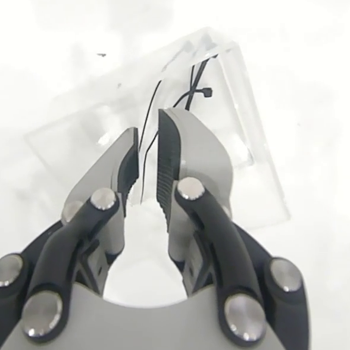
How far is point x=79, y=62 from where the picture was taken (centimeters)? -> I'd say 12.4 cm.
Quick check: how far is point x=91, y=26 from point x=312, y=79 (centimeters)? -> Around 11.7 cm.
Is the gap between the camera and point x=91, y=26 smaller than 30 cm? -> Yes.
